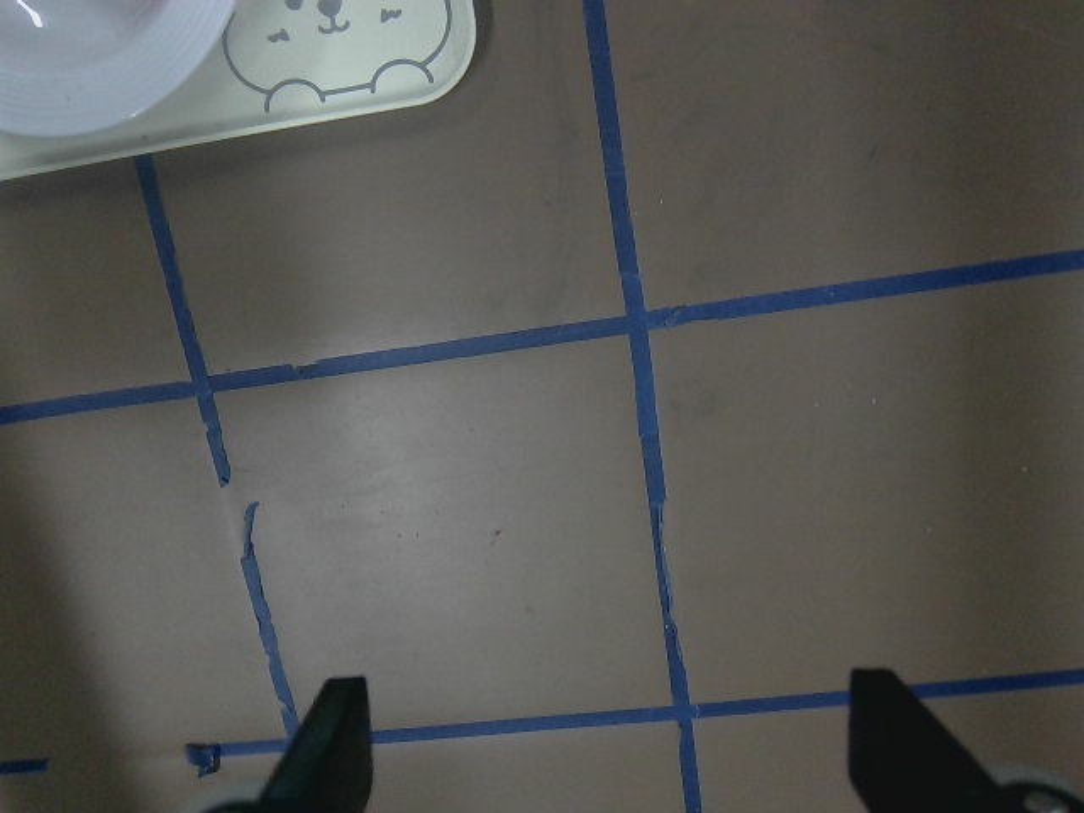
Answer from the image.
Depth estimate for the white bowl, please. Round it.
Approximately 16 inches.
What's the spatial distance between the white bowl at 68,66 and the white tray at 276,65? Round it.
Just about 4 inches.
